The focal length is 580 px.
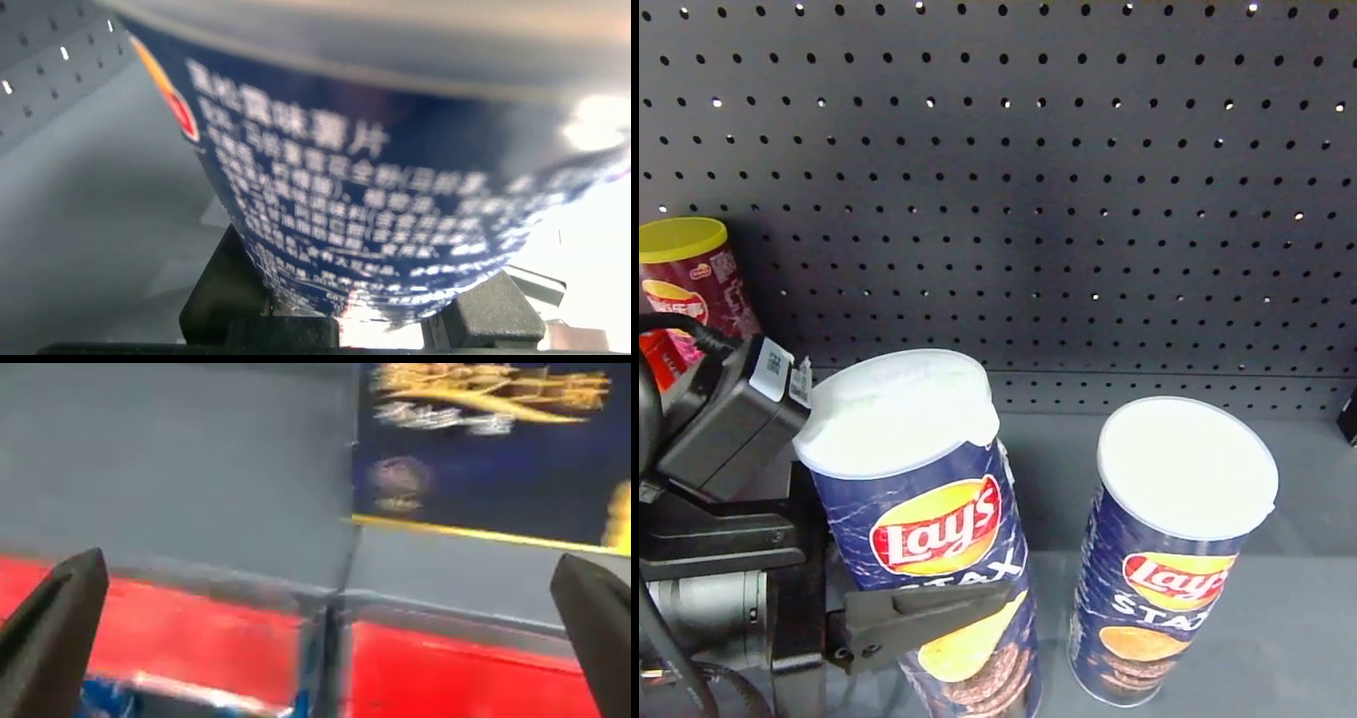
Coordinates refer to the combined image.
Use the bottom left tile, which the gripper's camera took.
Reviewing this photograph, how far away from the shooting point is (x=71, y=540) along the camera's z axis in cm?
20.8

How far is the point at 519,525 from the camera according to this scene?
19.9 centimetres

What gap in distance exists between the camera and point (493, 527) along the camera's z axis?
201 millimetres

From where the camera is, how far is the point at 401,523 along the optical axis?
0.683 feet

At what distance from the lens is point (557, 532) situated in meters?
0.199

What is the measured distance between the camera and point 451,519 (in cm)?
20.4
